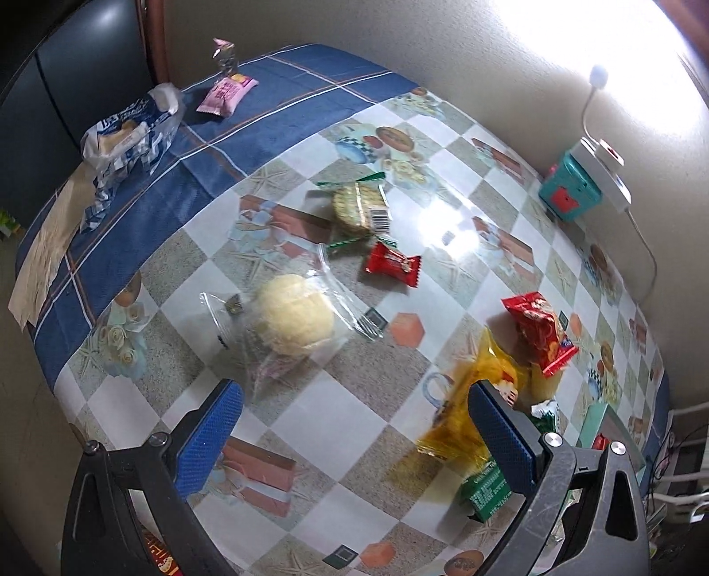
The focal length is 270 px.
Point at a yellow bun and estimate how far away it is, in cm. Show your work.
Position in the image: (296, 313)
Opposite edges: (268, 282), (313, 345)
Apparent size = sqrt((313 - 268)**2 + (345 - 282)**2) = 77 px
True size ~ 5.1 cm
Distance from the camera = focal length * true size / apparent size = 270 * 5.1 / 77 = 17.9 cm
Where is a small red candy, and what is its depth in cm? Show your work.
Position in the image: (385, 261)
Opposite edges: (369, 255), (419, 272)
Apparent size = sqrt((419 - 369)**2 + (272 - 255)**2) = 53 px
True size ~ 4.5 cm
Distance from the camera = focal length * true size / apparent size = 270 * 4.5 / 53 = 22.9 cm
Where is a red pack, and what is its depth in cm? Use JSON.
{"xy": [535, 317], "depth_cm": 20.6}
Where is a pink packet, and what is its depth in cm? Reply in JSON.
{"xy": [227, 92], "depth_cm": 23.9}
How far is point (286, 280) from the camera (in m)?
0.176
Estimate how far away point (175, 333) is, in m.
0.184
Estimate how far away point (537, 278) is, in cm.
27.0
